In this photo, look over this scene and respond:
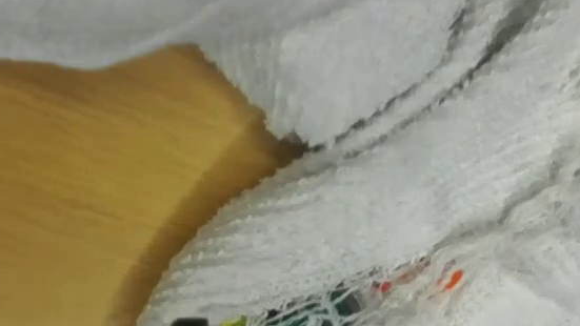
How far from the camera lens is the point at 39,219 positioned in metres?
0.250

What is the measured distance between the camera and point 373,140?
25.1 cm

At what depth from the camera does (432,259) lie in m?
0.257

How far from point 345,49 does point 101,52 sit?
74 millimetres

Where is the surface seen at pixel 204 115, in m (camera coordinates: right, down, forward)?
(-0.027, -0.015, 0.249)

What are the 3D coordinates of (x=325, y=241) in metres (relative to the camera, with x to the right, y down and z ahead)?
(0.011, 0.024, 0.238)

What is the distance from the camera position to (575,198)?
25.7 cm

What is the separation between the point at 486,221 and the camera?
0.260 meters

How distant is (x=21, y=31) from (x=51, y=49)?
0.034 ft

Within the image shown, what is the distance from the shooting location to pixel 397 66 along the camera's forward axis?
0.817 ft

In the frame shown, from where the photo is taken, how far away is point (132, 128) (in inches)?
9.73

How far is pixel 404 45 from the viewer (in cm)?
24.8

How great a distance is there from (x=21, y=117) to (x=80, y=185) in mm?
28

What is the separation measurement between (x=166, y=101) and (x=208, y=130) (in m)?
0.016

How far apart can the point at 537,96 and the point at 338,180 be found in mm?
68

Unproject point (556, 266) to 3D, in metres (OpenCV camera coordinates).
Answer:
(0.090, 0.035, 0.261)

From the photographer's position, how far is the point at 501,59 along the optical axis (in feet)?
0.812

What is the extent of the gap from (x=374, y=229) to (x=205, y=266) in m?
0.054
